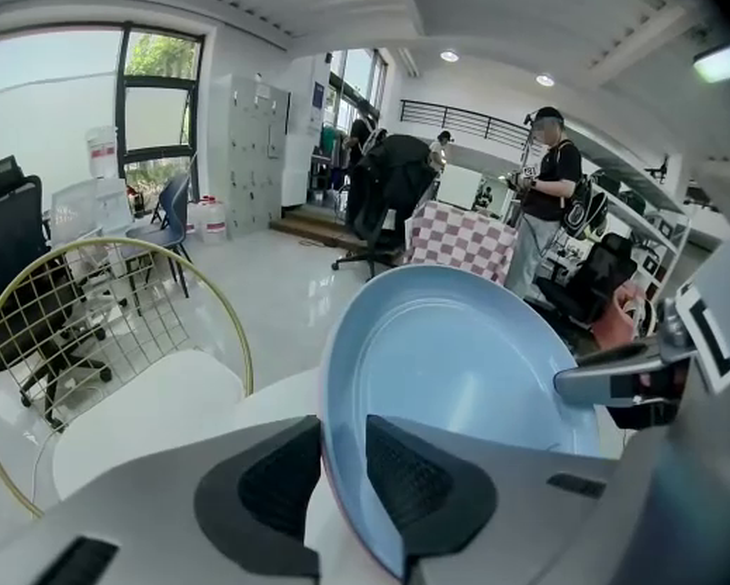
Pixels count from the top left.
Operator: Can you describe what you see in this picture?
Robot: A gripper holds a blue plate in a bright white room with office chairs, grey lockers, a gold wire rack and a few people in the background.
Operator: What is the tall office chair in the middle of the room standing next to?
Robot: A table with a checked cloth
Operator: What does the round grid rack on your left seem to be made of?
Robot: It seems to be made of gold-coloured metal wire.
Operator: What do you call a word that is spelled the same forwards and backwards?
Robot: A word that reads the same in both directions is called a palindrome.
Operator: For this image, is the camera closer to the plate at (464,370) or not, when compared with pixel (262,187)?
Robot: Yes.
